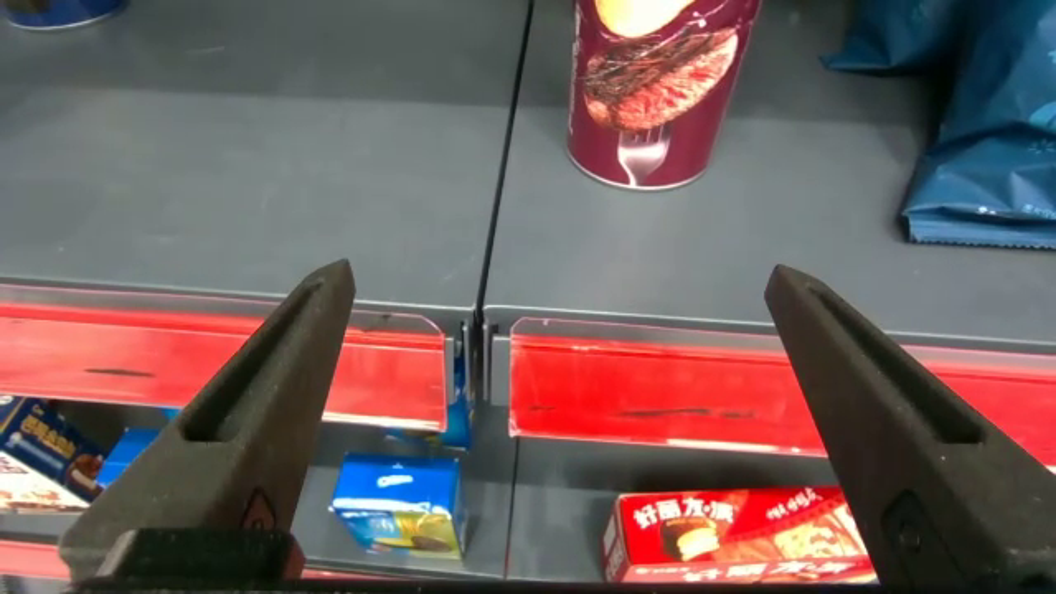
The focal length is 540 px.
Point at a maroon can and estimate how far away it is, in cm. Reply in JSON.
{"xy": [657, 50], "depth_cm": 20.2}
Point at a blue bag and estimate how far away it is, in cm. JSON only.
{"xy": [980, 203], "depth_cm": 21.6}
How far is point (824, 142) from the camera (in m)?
0.272
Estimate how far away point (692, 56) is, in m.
0.204
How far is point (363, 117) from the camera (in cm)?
28.4
